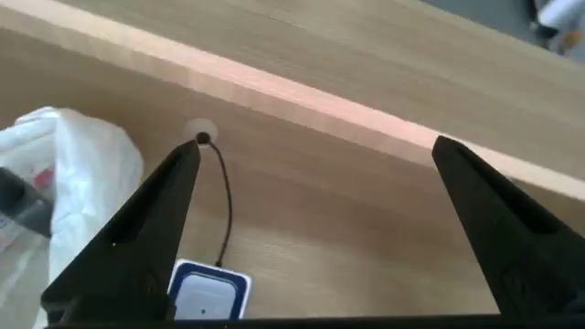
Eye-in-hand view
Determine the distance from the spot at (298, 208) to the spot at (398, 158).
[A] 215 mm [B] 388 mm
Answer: [A] 215 mm
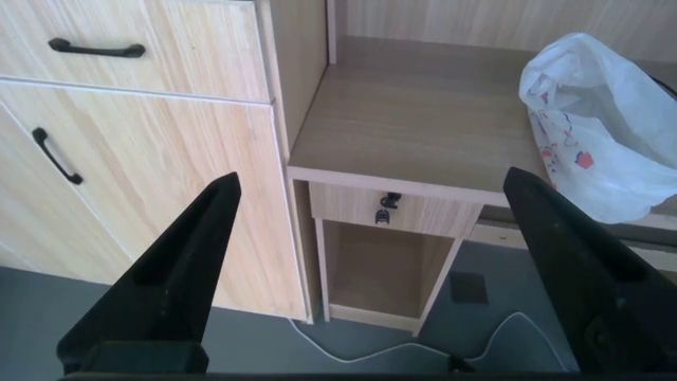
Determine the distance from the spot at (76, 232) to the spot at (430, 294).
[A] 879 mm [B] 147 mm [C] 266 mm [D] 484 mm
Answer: [A] 879 mm
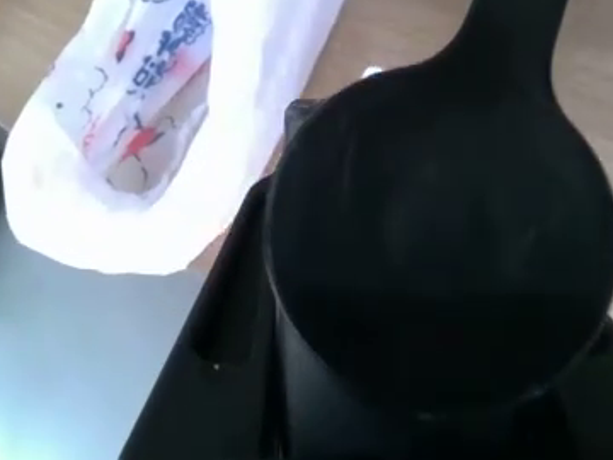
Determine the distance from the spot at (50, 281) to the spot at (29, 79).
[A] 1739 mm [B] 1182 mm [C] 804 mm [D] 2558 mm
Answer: [B] 1182 mm
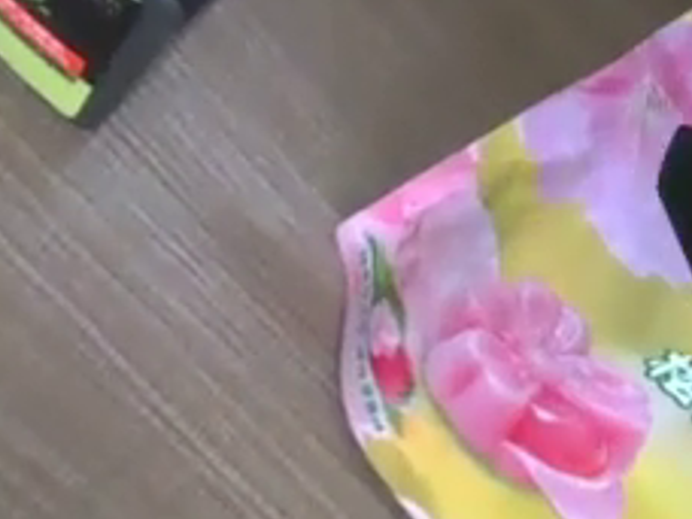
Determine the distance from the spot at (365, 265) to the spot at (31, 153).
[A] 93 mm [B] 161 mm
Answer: [A] 93 mm
